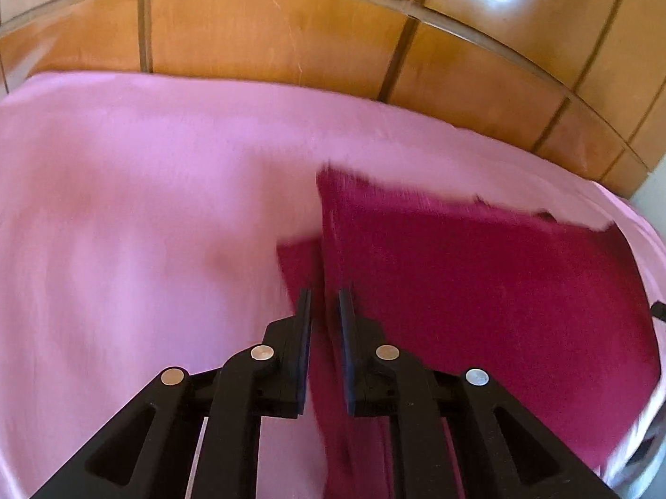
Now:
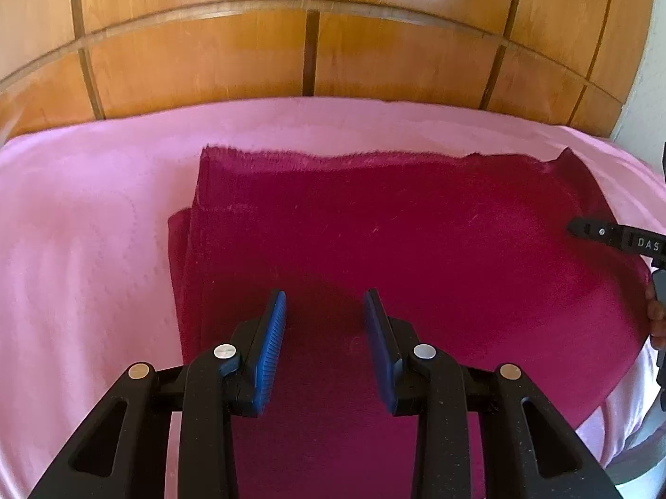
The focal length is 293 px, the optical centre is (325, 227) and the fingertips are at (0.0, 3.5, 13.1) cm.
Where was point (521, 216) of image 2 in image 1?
[587, 285]
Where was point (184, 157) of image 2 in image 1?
[268, 149]
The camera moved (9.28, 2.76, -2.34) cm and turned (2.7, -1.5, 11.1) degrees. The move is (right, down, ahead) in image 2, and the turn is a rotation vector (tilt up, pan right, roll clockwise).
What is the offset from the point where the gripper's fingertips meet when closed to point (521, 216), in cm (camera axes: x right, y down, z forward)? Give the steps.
Same point in image 1: (587, 285)
Lens distortion: too large to triangulate
Depth ≈ 20.0 cm
Right of the camera ≈ 16.1 cm
Down from the camera ≈ -0.9 cm
Offset = (right, down, depth) - fingertips = (16.1, -0.9, 20.0) - (0.0, 3.5, 13.1) = (16.1, -4.4, 6.9) cm
Is that point where the fingertips would close? no
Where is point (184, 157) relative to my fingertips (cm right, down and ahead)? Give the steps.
Same point in image 1: (268, 149)
Lens distortion: too large to triangulate
Depth ≈ 27.4 cm
Right of the camera ≈ -14.6 cm
Down from the camera ≈ -7.3 cm
Offset = (right, down, depth) - fingertips = (-14.6, -7.3, 27.4) - (0.0, 3.5, 13.1) = (-14.6, -10.8, 14.3) cm
Is that point where the fingertips would close? no
